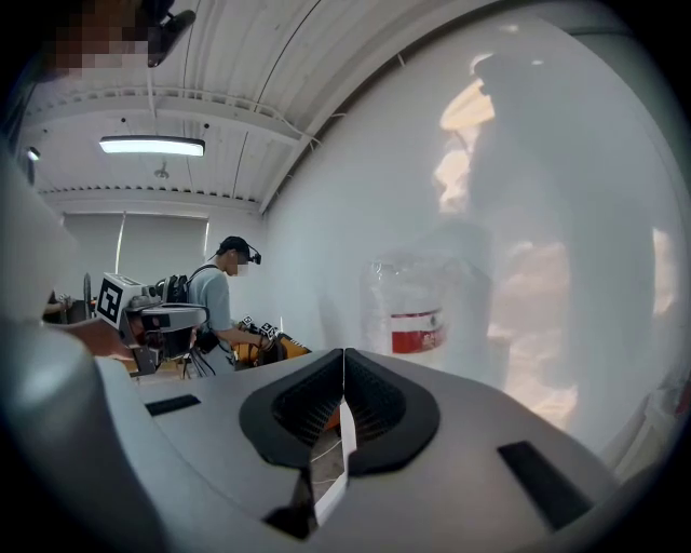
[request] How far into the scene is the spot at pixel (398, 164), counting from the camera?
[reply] 72.7 cm
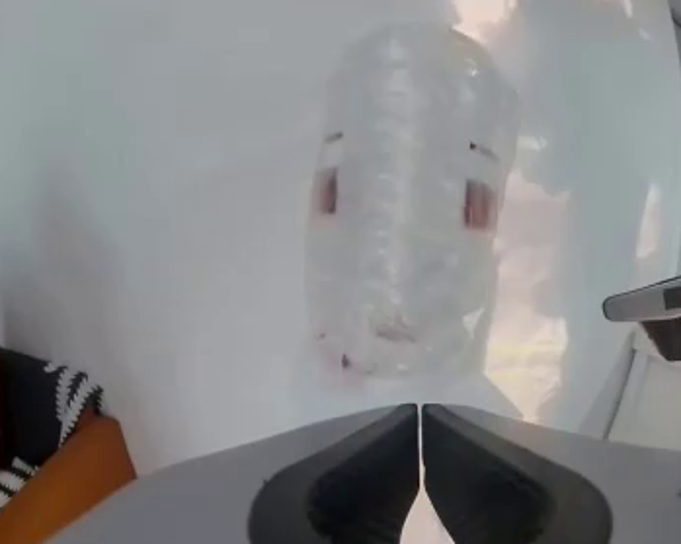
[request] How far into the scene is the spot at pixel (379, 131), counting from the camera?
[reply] 30.3 cm
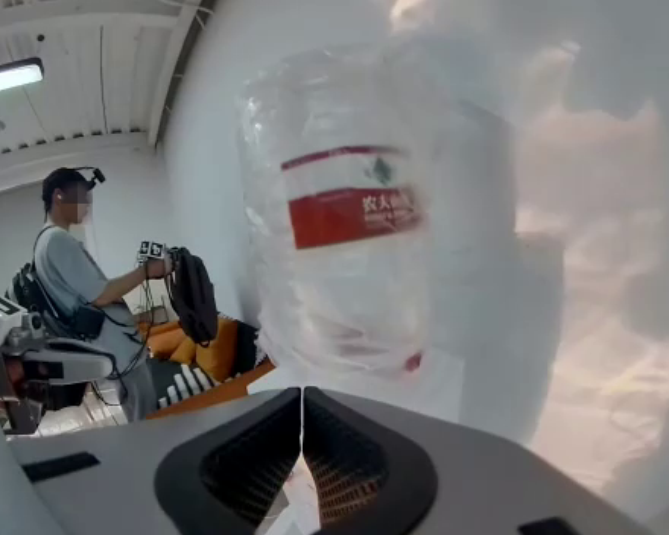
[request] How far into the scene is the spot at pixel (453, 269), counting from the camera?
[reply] 43.2 cm
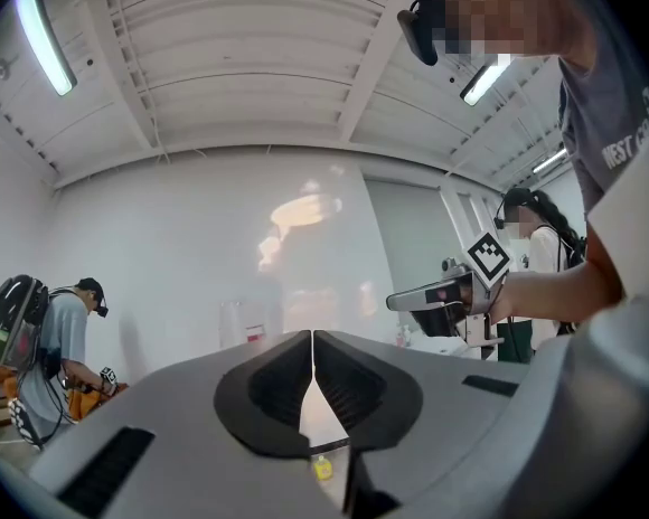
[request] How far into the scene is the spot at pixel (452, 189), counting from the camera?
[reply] 215.5 cm
